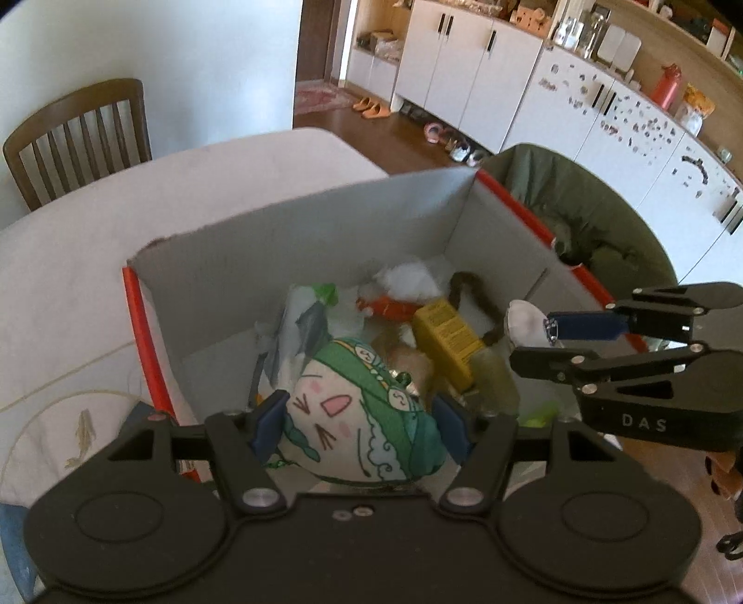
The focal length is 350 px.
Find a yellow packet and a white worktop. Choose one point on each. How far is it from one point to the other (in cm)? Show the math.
Yellow packet: pixel (448, 335), depth ≈ 25.5 cm
White worktop: pixel (70, 260), depth ≈ 26.7 cm
Difference in the image plane ≈ 38.5 cm
Depth difference = 26.7 - 25.5 = 1.2 cm
Straight-line distance = √(difference in the image plane² + depth difference²) = √(38.5² + 1.2²) = 38.5 cm
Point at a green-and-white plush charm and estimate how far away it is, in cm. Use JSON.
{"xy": [358, 418], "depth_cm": 13.1}
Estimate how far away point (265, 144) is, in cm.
42.4
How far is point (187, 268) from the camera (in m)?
0.18
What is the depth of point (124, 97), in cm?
60.0
